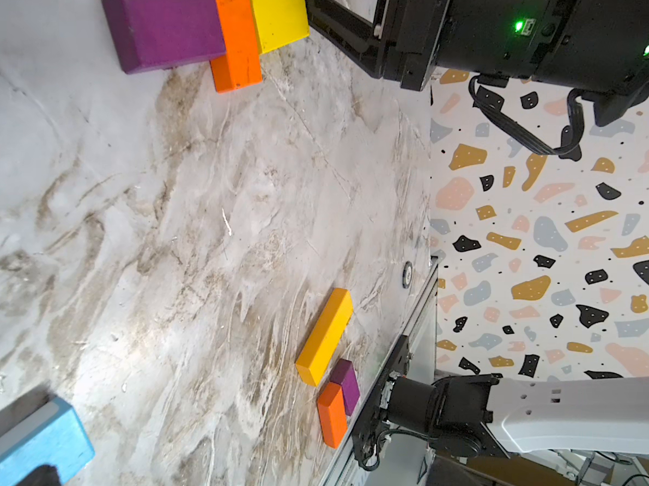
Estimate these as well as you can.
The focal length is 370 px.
In this picture, how far from the camera is pixel (570, 424) in centimetres?
41.4
Say the depth of pixel (109, 360). Answer in centimetres.
15.8
Pixel (460, 414) is how far from the camera in centimetres?
48.3
